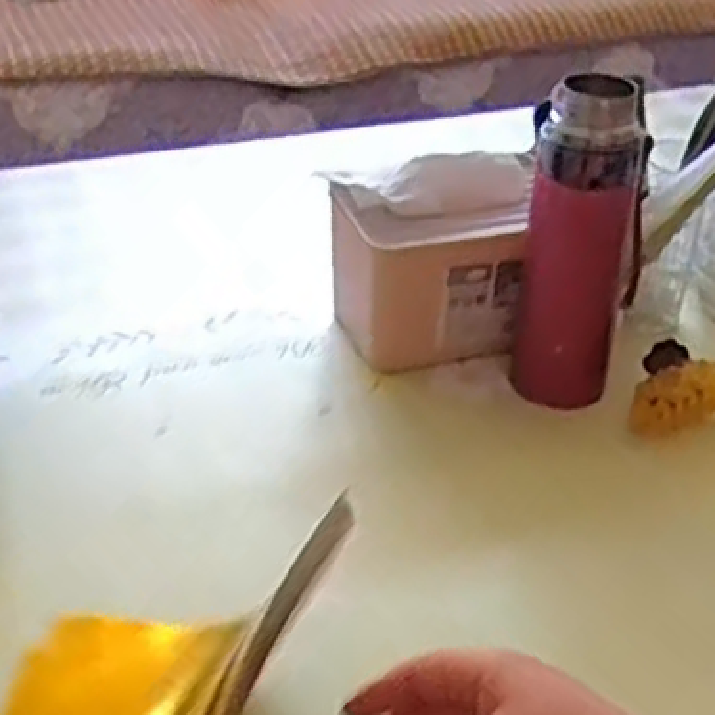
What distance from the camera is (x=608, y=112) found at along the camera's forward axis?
643 mm

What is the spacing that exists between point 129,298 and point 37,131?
0.676 metres

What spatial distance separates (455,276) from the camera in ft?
2.469

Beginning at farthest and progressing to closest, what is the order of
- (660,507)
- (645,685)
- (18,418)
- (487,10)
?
(487,10)
(18,418)
(660,507)
(645,685)

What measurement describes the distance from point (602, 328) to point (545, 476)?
0.122m

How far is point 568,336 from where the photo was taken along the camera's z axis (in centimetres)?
72.9

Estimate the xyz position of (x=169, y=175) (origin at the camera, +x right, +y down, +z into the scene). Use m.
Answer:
(-0.165, -0.161, 0.982)

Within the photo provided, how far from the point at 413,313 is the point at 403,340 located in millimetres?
21

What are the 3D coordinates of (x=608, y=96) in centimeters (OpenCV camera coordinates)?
(14.9, -15.4, 64.4)

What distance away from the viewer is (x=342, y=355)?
0.788 metres

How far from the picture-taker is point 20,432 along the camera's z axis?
716 mm

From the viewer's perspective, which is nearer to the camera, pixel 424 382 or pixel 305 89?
pixel 424 382

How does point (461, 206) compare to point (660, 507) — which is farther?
point (461, 206)

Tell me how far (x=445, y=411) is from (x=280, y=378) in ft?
0.392

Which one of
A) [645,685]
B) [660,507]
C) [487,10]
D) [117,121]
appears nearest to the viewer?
[645,685]

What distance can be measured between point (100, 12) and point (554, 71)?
26.48 inches

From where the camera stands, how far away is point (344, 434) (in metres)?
0.704

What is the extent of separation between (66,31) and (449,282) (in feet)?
3.221

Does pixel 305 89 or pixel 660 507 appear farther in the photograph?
pixel 305 89

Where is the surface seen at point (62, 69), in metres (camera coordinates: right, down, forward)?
(-0.383, -0.374, 1.455)

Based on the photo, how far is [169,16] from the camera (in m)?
1.617

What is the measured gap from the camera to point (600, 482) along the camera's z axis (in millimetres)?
665

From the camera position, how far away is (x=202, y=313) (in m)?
0.843
